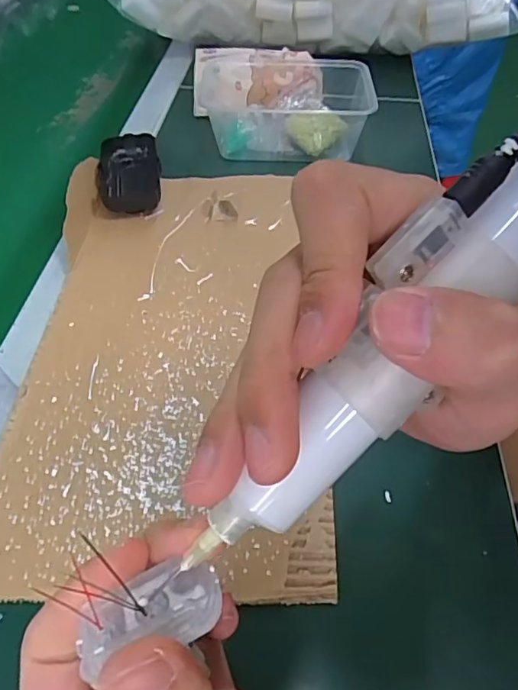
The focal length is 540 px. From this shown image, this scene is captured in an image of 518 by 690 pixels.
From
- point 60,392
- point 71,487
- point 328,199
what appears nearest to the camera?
point 328,199

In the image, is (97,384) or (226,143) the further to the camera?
(226,143)

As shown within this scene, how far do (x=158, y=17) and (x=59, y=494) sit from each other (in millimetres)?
606

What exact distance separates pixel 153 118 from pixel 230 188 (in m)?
0.205

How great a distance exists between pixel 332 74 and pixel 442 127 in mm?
951

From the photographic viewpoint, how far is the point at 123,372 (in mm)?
366

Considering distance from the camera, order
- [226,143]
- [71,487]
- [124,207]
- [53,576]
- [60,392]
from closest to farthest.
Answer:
[53,576] → [71,487] → [60,392] → [124,207] → [226,143]

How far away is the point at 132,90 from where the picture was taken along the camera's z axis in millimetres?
665

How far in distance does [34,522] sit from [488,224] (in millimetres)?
278

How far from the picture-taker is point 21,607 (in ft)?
0.929

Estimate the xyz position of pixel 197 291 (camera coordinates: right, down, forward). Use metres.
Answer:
(-0.046, -0.041, 0.412)

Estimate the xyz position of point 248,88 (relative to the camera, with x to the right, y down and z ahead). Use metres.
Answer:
(-0.011, -0.282, 0.575)

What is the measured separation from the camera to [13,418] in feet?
1.133

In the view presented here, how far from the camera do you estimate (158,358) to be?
0.372 meters

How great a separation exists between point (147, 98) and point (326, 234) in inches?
23.13

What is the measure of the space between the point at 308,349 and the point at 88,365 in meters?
0.276

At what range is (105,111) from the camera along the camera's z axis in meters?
0.622

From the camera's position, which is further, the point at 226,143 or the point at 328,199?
the point at 226,143

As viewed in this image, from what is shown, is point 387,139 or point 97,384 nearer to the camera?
point 97,384

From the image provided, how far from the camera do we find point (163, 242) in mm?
447

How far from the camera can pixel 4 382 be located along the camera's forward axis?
14.45 inches

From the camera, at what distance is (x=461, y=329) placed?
115 mm

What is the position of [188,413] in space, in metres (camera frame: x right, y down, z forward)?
(-0.044, 0.042, 0.344)
